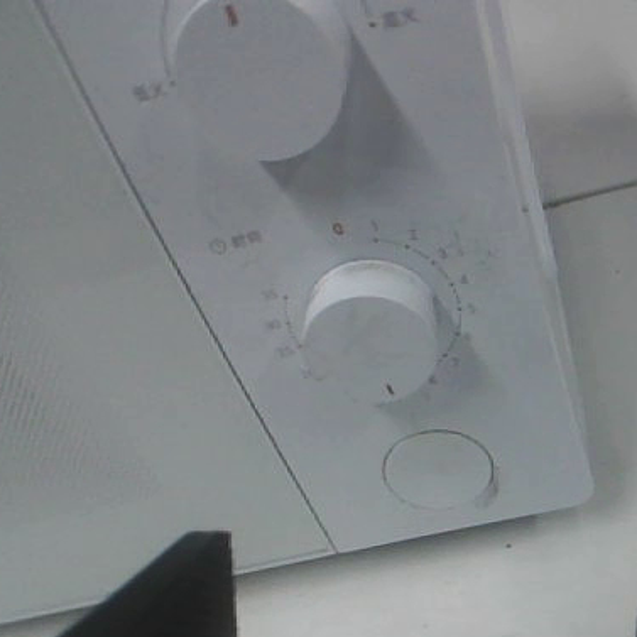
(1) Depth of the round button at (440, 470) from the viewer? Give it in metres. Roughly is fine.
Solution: The camera is 0.28 metres from the round button at (440, 470).
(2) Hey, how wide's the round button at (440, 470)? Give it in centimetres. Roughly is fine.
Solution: 4 centimetres
